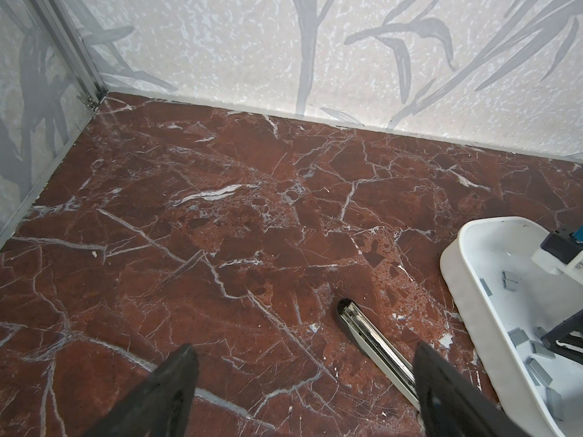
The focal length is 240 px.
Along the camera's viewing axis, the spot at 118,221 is 34.0 centimeters out.
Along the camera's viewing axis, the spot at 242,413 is 25.1 centimeters out.
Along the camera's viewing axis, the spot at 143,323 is 28.3 centimeters out.
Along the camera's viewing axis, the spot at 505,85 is 45.1 centimeters out.
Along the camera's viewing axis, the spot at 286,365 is 27.6 centimeters out.
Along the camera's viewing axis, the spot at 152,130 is 42.6 centimeters out.
